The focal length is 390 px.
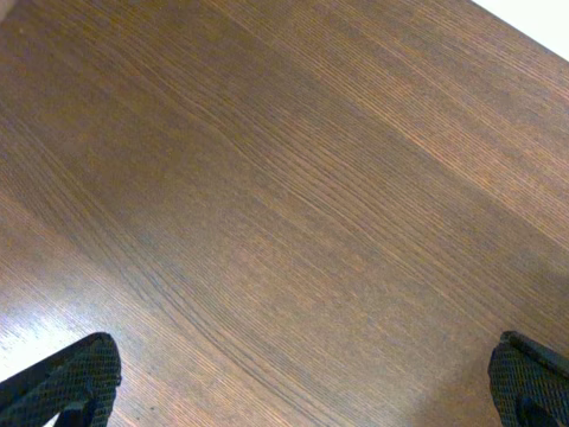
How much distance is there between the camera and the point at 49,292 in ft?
1.306

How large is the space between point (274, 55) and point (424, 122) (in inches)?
6.43

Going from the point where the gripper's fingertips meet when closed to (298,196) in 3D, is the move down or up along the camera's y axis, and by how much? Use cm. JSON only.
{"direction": "up", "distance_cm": 5.1}

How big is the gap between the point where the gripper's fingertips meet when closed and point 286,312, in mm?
276

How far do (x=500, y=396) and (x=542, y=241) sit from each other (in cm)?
31.4

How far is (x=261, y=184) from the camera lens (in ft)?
1.239

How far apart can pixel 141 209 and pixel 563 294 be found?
0.409 m

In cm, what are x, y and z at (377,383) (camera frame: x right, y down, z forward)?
(8.6, 15.7, 34.8)

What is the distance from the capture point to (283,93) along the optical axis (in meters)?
0.382

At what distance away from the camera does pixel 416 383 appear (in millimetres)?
344

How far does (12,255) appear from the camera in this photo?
406 millimetres

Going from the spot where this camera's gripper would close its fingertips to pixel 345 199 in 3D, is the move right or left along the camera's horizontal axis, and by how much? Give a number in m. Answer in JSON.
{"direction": "right", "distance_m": 0.053}

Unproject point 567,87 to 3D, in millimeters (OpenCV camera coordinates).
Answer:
(270, -121, 345)

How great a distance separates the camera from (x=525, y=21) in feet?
1.157

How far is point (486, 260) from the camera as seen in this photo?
1.127 feet

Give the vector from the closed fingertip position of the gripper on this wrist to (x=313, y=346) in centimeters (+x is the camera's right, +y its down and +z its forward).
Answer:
(2.2, 9.1, 26.4)

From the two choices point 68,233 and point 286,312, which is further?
point 68,233

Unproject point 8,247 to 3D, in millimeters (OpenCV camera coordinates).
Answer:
(-278, 34, 408)

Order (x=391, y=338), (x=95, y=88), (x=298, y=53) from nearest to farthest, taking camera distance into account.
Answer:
(x=391, y=338) → (x=298, y=53) → (x=95, y=88)

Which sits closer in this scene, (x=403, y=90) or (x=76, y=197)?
(x=403, y=90)

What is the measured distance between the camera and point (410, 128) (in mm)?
363

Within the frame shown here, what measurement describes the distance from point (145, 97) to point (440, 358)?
383mm

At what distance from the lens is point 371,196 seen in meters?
0.362

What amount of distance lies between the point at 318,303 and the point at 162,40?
1.008ft

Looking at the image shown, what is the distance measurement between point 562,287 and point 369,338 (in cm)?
18.4

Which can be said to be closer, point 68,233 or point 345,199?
point 345,199

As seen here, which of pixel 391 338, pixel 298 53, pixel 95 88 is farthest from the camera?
pixel 95 88
